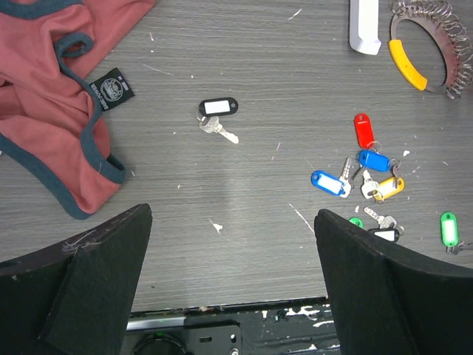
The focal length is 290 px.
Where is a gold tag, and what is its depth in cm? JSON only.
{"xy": [389, 188], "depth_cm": 39.0}
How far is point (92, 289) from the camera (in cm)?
9.0
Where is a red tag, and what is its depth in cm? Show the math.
Location: (362, 129)
Edge pixels: (360, 112), (368, 148)
Size in the image = sqrt((368 - 360)**2 + (148 - 112)**2) = 37 px
Actual size ~ 5.0 cm
Distance from the camera = focal length * actual size / size in the image = 290 * 5.0 / 37 = 39.2 cm
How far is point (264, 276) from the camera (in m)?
0.370
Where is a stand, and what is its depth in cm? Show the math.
Location: (364, 26)
Edge pixels: (349, 27), (378, 27)
Size in the image = 378 - 349 = 29 px
Actual size ~ 3.5 cm
Distance from the camera = focal length * actual size / size in the image = 290 * 3.5 / 29 = 35.0 cm
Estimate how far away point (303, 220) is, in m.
0.377
